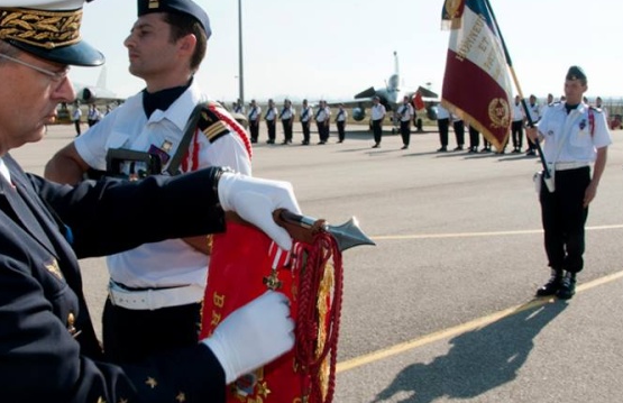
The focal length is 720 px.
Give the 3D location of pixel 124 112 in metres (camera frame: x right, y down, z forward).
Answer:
(-0.86, -0.41, 3.24)

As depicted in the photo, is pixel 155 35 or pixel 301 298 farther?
pixel 155 35

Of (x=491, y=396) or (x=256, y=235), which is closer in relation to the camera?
(x=256, y=235)

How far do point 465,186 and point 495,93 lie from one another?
851 cm

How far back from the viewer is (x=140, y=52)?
9.85 feet

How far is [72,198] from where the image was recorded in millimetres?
2071

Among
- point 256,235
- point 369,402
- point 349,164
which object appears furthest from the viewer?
point 349,164

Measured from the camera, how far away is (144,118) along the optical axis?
3.16 meters

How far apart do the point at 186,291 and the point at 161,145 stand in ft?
2.06

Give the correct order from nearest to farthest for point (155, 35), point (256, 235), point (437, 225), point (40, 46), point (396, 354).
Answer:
point (40, 46), point (256, 235), point (155, 35), point (396, 354), point (437, 225)

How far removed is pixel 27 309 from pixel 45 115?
1.60 ft

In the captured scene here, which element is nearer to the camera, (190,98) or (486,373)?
(190,98)

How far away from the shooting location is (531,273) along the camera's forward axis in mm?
7336

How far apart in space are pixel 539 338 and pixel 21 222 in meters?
4.63

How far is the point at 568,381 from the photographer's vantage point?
15.2 ft

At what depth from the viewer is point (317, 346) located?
1.70 metres

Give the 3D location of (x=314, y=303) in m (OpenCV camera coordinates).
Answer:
(0.01, 0.23, 1.66)

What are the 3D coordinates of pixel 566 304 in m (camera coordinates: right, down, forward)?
(2.16, 0.87, 6.31)

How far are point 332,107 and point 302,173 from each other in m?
51.7

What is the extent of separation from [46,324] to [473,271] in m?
6.40

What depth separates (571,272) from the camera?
660cm

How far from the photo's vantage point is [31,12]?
150cm

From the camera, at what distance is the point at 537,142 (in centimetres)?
657
